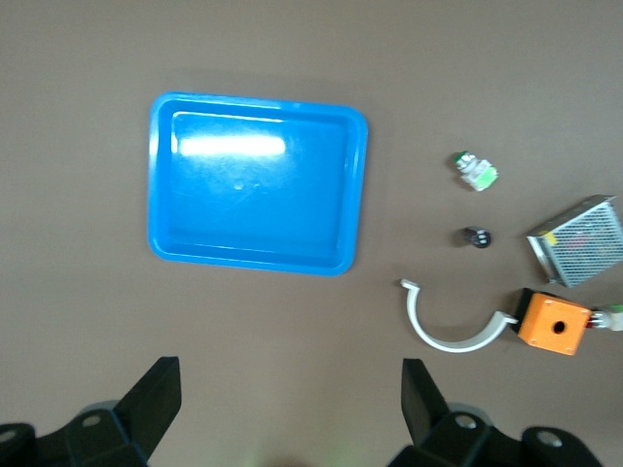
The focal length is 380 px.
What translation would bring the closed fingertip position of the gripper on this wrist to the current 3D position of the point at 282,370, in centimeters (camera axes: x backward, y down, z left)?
(-50.4, 17.3, 4.6)

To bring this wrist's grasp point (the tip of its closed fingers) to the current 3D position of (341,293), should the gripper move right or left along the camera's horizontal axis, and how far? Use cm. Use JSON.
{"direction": "right", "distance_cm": 5.5}

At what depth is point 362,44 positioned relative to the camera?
1.892ft

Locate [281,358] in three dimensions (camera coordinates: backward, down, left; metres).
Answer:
(-0.664, 0.213, 0.058)

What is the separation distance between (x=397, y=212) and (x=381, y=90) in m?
0.193

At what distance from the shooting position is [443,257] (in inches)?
24.72

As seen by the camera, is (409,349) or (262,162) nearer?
(262,162)

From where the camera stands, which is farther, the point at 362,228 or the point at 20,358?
the point at 20,358

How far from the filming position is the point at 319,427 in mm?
684

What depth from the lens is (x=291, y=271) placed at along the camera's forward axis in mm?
612

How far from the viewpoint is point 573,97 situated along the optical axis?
581 millimetres

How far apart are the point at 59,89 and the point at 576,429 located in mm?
1057

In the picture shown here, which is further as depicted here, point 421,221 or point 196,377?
point 196,377

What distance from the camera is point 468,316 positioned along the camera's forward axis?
64.4 centimetres

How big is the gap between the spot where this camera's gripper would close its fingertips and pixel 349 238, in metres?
0.445

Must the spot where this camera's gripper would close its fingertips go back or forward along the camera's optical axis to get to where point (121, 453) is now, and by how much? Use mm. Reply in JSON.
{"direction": "back", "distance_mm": 80}

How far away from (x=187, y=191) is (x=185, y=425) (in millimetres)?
430

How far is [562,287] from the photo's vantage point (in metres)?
0.629

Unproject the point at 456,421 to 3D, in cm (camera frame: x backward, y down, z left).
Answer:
(-10.5, 5.1, -3.9)

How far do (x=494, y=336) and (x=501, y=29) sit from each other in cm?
48.4

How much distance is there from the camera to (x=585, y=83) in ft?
1.895

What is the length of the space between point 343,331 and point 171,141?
426 millimetres

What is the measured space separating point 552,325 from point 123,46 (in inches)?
31.47

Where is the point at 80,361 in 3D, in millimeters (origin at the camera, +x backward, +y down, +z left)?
(-675, 224, 423)

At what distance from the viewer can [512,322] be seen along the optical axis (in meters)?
0.622
